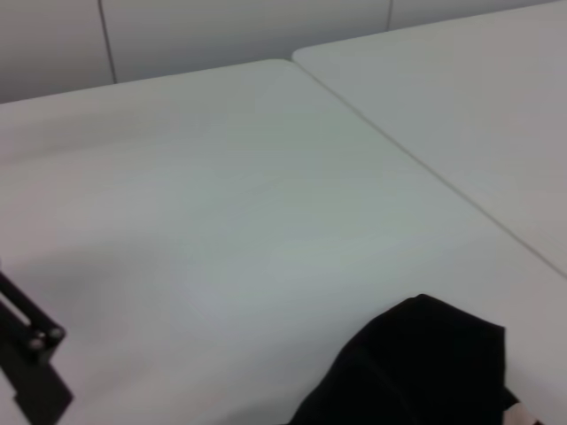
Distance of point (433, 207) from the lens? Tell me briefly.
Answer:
Somewhere near 0.438m.
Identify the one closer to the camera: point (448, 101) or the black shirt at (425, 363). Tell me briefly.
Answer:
The black shirt at (425, 363) is nearer the lens.
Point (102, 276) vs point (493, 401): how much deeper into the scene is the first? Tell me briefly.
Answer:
It's 0.075m deeper.
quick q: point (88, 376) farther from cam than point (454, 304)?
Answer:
No
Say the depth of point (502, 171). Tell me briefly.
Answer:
Estimated at 0.481m.
